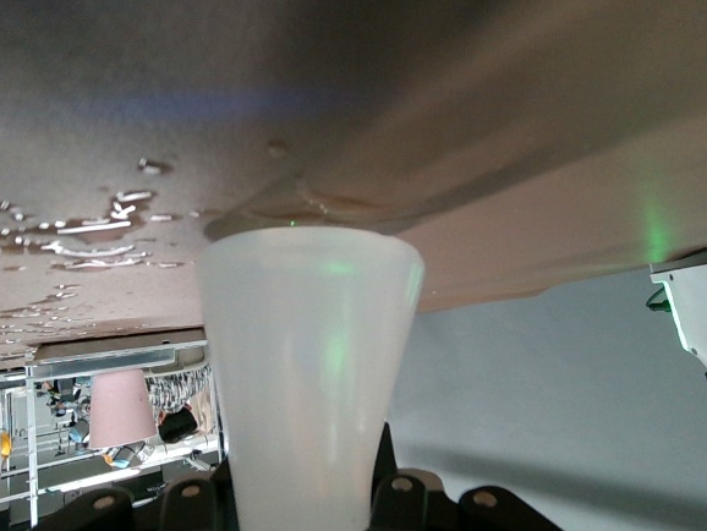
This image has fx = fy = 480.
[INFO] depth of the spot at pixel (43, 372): 49cm.
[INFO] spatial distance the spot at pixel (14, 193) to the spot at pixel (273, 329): 6cm.
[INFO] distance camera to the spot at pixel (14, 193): 9cm.
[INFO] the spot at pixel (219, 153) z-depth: 8cm.
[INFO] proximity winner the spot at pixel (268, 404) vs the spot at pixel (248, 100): The spot at pixel (248, 100).
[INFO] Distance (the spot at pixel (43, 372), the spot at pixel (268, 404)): 50cm.
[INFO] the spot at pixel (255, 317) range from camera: 11cm.
